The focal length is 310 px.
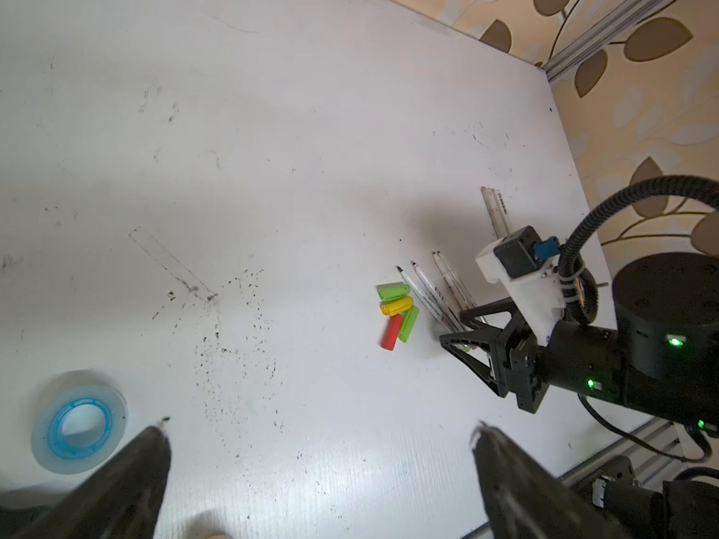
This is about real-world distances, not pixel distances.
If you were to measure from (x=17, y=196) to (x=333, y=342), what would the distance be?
285mm

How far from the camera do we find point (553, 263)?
0.29 meters

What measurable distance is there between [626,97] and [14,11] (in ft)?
3.23

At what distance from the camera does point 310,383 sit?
0.30 meters

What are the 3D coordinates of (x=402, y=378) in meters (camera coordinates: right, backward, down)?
(0.045, -0.359, 0.114)

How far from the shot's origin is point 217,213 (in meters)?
0.29

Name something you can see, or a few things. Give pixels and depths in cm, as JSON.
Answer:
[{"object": "tape roll", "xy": [44, 424], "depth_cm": 17.9}]

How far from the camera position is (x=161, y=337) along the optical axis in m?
0.24

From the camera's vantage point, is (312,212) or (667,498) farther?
(667,498)

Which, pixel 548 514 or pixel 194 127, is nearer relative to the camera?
pixel 548 514

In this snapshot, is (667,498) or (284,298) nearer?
(284,298)

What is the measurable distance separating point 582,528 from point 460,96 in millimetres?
610

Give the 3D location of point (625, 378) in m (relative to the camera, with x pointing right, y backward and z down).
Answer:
(0.198, -0.263, 0.077)

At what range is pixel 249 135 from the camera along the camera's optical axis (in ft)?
1.07

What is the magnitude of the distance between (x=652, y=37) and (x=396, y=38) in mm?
547

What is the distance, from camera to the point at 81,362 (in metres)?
0.21

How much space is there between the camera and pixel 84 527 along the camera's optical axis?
2.23 inches

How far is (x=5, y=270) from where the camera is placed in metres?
0.20
